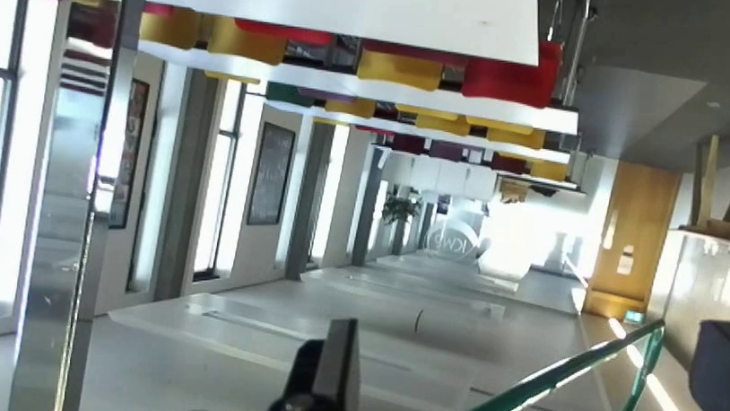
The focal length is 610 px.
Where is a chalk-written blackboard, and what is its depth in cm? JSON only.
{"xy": [276, 145], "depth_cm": 692.3}
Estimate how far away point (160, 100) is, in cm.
539.7
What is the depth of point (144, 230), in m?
5.430
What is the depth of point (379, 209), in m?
7.591
